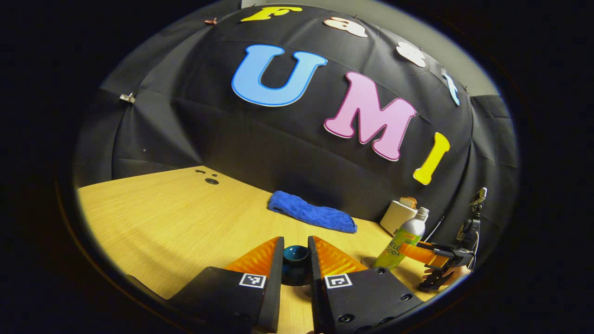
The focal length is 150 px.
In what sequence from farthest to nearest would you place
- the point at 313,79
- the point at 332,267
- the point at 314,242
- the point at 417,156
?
1. the point at 417,156
2. the point at 313,79
3. the point at 314,242
4. the point at 332,267

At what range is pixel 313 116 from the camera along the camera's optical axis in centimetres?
49.3

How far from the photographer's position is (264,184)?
58.2 cm

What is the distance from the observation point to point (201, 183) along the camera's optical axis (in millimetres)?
433

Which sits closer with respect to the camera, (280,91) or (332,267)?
(332,267)

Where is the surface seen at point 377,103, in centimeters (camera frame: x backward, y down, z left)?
(-46.0, -30.7, -31.3)

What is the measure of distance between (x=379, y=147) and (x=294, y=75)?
447 millimetres

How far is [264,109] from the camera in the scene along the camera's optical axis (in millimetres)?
486

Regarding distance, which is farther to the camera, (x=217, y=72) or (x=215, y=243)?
(x=217, y=72)

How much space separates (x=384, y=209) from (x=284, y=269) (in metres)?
0.677

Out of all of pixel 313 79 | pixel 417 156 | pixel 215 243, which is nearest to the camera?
pixel 215 243

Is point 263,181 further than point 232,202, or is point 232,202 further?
point 263,181

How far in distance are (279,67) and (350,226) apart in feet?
2.335

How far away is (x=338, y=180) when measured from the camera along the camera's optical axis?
1.837ft

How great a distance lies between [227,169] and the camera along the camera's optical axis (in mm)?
572

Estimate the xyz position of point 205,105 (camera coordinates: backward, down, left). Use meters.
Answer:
(-0.464, -0.306, 0.369)

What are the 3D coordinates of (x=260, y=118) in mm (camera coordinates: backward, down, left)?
(-498, -223, 134)

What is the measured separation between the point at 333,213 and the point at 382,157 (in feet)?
1.048

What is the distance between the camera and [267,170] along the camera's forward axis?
1.839 ft

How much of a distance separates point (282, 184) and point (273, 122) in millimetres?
268

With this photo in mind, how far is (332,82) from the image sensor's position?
1.492 feet

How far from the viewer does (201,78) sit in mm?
411

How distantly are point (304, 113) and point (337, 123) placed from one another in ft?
0.407
